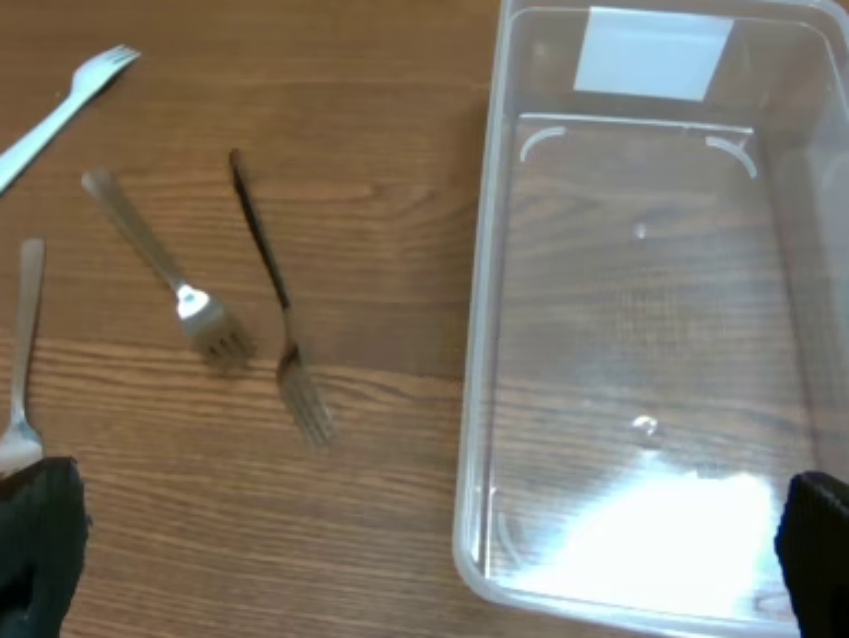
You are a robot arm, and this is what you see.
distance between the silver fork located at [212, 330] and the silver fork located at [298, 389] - 6.1 centimetres
